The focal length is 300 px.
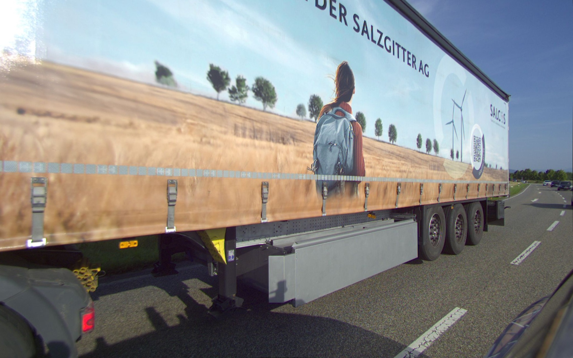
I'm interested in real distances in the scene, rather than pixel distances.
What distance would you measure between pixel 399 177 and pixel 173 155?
299 centimetres

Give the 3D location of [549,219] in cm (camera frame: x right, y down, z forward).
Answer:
(1016, 161, 1127)

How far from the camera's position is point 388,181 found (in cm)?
422

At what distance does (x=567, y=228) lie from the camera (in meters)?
9.19

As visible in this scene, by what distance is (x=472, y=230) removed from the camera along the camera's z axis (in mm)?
6724

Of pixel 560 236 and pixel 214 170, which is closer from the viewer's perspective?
pixel 214 170

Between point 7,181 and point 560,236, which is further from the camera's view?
point 560,236

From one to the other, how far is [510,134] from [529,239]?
3142 millimetres

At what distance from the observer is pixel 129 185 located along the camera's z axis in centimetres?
218

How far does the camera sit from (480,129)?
257 inches

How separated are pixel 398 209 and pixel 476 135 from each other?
3154 millimetres

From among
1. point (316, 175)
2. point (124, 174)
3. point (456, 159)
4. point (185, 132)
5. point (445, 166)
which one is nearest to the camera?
point (124, 174)

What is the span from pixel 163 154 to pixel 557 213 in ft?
57.3

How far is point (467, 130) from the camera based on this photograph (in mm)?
6046

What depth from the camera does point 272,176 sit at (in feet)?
8.19

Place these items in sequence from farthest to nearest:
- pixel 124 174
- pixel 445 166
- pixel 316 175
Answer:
1. pixel 445 166
2. pixel 316 175
3. pixel 124 174

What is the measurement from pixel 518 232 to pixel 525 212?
22.9 feet

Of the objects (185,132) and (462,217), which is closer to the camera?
(185,132)

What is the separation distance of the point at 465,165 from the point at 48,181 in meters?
6.60

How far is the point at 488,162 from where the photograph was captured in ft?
23.1

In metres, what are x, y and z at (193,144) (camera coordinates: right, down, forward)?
(-0.73, -0.24, 2.43)

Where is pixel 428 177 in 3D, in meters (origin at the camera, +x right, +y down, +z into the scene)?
(2.32, 0.03, 4.71)

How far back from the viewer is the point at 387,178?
381cm
